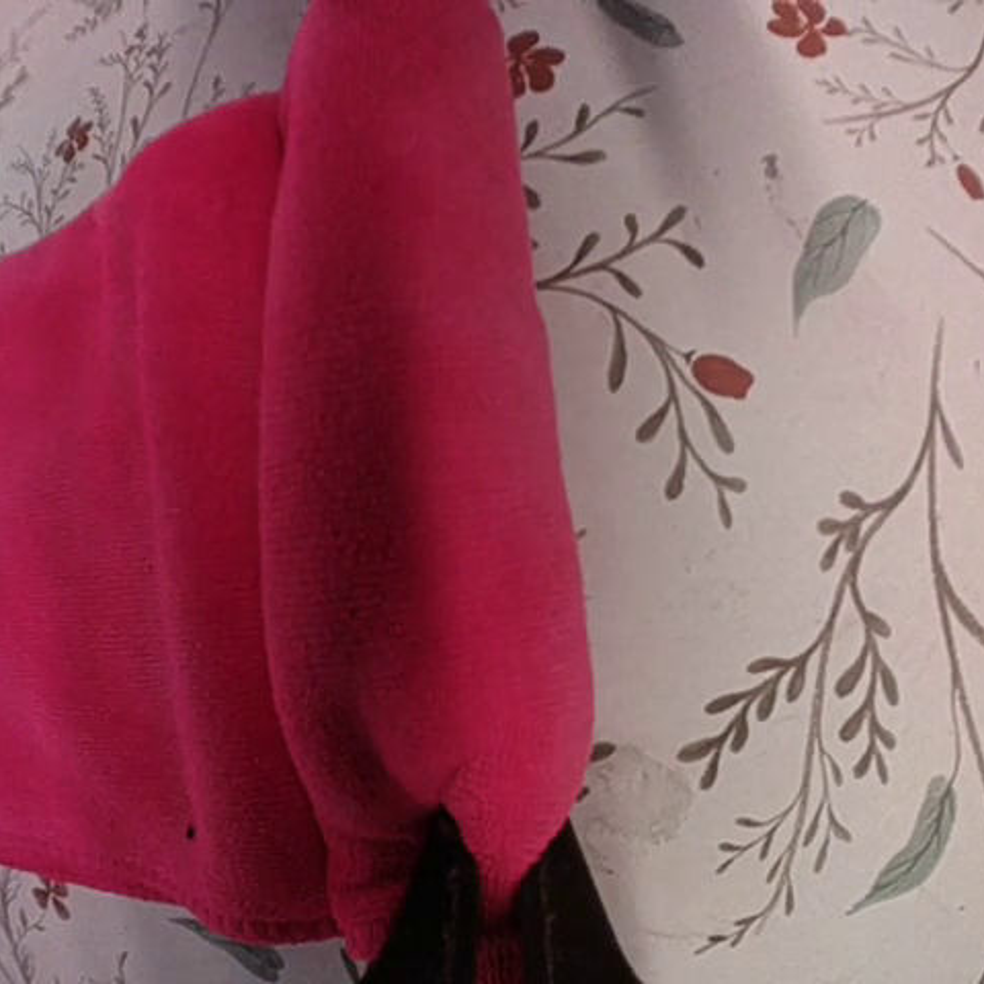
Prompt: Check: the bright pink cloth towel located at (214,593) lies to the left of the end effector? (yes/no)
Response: yes

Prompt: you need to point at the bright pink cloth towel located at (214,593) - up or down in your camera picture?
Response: up

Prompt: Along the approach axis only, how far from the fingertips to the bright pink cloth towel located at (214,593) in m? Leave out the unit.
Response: 0.016

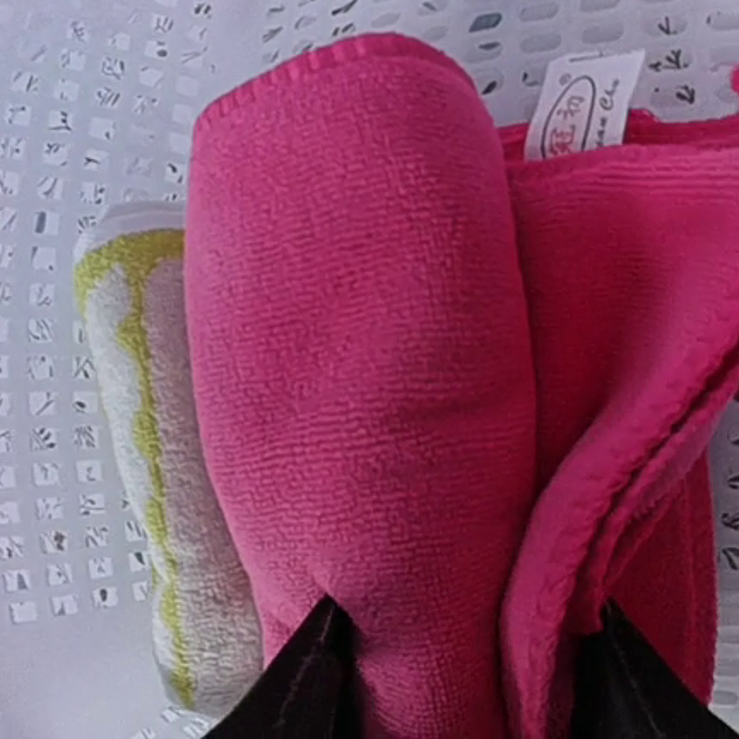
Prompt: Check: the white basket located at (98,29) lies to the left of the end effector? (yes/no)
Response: yes

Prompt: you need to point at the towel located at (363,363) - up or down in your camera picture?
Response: up

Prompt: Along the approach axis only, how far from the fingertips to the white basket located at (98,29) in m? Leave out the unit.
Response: 0.109

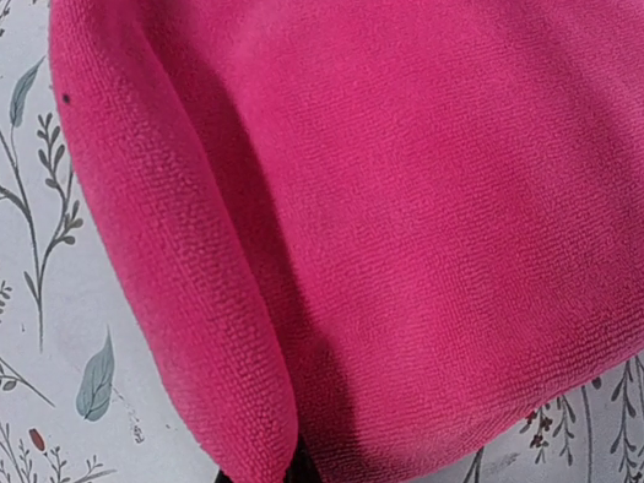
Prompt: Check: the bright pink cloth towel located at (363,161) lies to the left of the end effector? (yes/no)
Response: no

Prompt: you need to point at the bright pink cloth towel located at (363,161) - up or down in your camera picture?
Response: up

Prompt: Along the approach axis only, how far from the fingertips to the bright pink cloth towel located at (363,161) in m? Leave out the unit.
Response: 0.030

